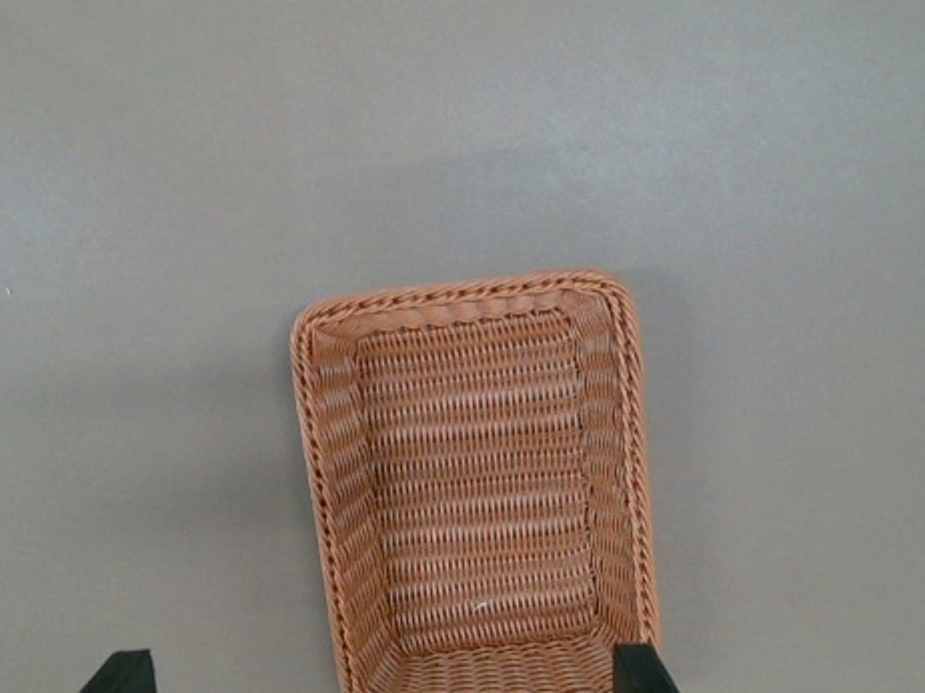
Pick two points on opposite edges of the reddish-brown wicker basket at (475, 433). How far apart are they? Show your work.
Real size ≈ 24.2 cm
Edges: (316, 522), (647, 486)
Size in the image = √((647 - 316)² + (522 - 486)²) = 333 px
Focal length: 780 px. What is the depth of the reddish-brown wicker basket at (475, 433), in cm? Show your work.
Distance from the camera = focal length × real size / size in the image = 780 × 24.2 / 333 = 56.7 cm
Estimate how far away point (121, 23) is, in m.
0.578
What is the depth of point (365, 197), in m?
0.588
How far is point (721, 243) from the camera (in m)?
0.576
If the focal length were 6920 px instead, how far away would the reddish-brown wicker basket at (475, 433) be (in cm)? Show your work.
Distance from the camera = focal length × real size / size in the image = 6920 × 24.2 / 333 = 502.9 cm
